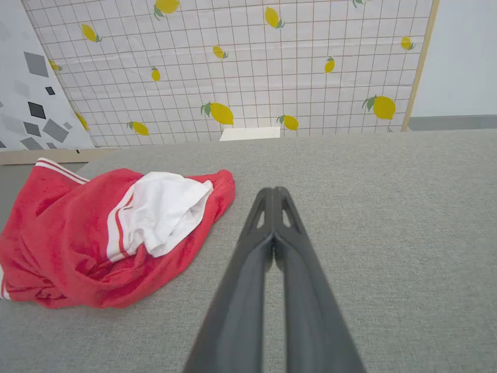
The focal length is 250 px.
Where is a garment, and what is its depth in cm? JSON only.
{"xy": [103, 236], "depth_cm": 22.1}
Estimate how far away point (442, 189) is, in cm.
29.8
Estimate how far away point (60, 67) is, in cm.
86.1
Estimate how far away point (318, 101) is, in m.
0.90
